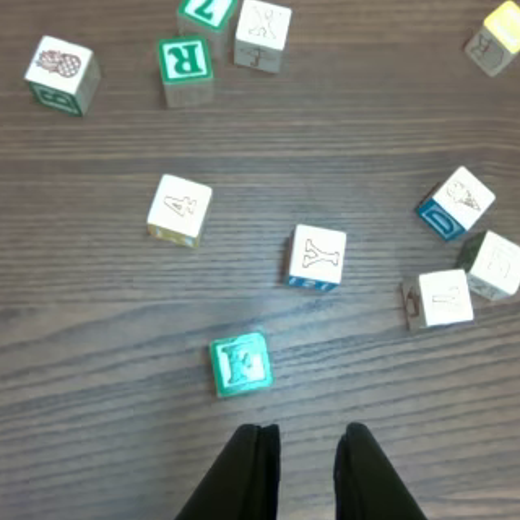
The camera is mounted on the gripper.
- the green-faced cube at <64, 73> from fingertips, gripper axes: Left 5.2 inches, up 1.5 inches, forward 9.9 inches
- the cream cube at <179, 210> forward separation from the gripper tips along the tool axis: 8.3 inches
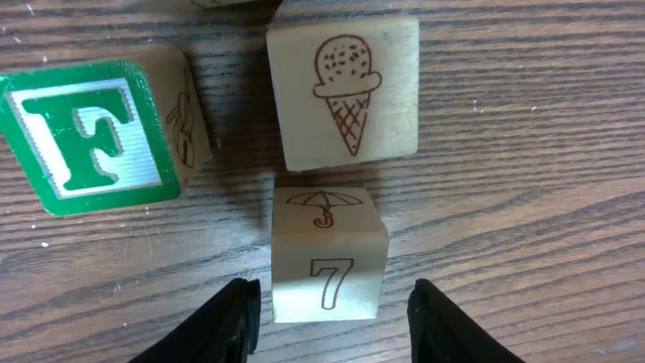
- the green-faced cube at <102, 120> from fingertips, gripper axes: Left 1.7 inches, up 2.2 inches, back 0.3 inches
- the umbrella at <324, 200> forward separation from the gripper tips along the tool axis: 0.7 inches
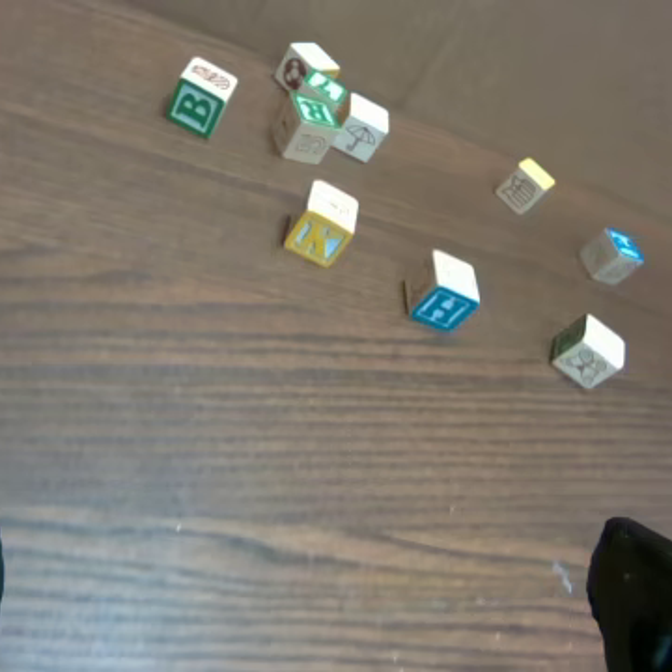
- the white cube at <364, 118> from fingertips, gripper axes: Right 2.5 inches, up 1.0 inches, forward 14.6 inches
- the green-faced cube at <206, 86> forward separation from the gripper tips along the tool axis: 12.2 inches
